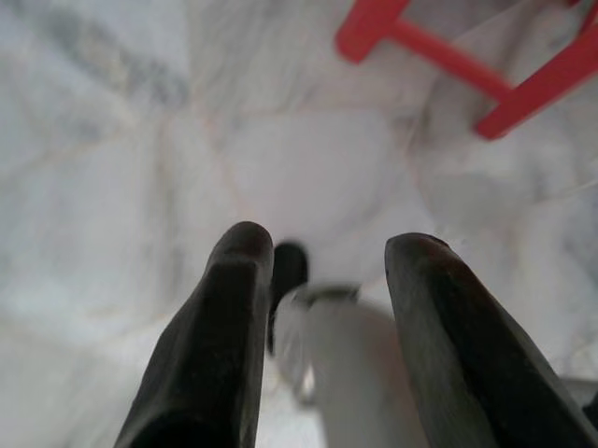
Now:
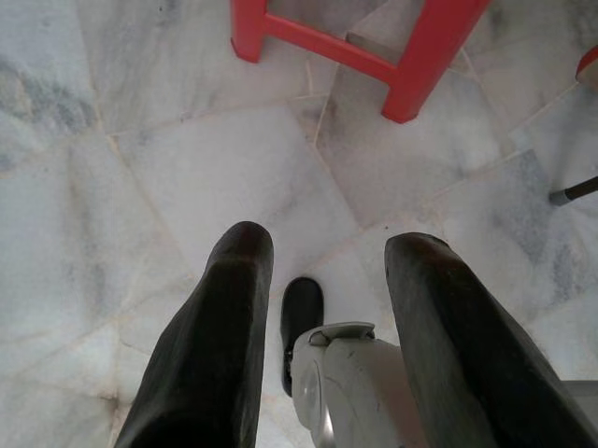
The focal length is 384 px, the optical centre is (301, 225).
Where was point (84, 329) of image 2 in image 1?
[157, 311]
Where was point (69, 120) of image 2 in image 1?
[163, 98]
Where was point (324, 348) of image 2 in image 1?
moved
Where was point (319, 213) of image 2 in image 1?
[401, 219]
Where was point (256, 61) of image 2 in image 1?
[358, 62]
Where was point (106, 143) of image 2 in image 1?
[199, 125]
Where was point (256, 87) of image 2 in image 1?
[354, 88]
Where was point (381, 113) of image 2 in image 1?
[473, 129]
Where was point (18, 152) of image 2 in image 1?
[107, 124]
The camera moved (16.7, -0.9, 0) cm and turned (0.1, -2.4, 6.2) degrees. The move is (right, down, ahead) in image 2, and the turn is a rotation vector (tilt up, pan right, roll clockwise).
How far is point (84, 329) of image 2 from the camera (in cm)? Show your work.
Match in image 1: (157, 311)
Lens distortion: small
With the camera's turn undone = (157, 311) rotated by (-0.1, 2.4, -6.2) degrees = (185, 324)
Disparity in x = 185 - 84 = 101 px
Pixels from centre = 185 - 301 = -116 px
Depth = (focal length * move right - pixels from centre * move ahead) / disparity = (384 * 16.7 - (-116) * 0) / 101 = (6412.8 - 0) / 101 = 6412.8 / 101 = 63.5 cm
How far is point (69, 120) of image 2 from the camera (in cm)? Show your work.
Match in image 1: (163, 98)
Lens distortion: small
With the camera's turn undone = (163, 98) rotated by (-0.1, 2.4, -6.2) degrees = (168, 115)
Disparity in x = 168 - 69 = 99 px
Pixels from centre = 168 - 301 = -133 px
Depth = (focal length * move right - pixels from centre * move ahead) / disparity = (384 * 16.7 - (-133) * 0) / 99 = (6412.8 - 0) / 99 = 6412.8 / 99 = 64.8 cm
